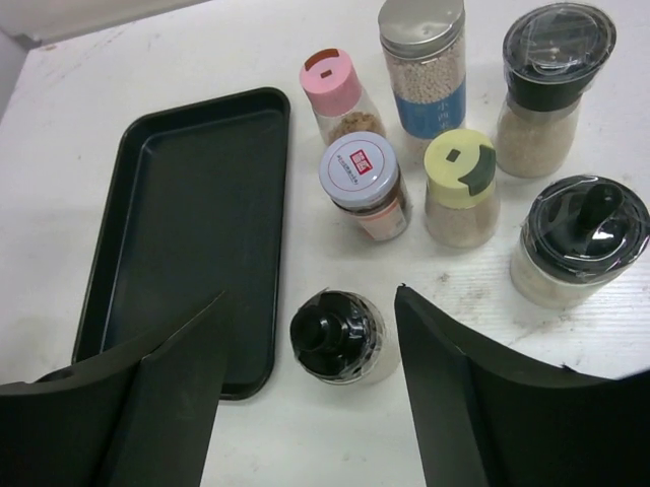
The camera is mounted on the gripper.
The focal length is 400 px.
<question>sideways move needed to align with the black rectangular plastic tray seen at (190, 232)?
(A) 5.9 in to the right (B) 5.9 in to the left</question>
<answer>B</answer>
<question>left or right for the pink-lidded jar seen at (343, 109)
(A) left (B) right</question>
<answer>B</answer>
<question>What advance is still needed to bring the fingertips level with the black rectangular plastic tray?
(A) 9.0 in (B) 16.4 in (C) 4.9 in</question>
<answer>A</answer>
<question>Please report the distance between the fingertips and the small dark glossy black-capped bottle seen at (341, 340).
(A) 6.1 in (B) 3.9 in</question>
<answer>B</answer>
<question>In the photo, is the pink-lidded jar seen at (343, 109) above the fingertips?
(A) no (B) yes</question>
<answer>B</answer>
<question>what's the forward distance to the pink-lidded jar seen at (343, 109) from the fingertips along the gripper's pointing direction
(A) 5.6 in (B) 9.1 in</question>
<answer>B</answer>
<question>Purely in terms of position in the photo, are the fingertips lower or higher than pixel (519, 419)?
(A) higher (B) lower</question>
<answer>A</answer>
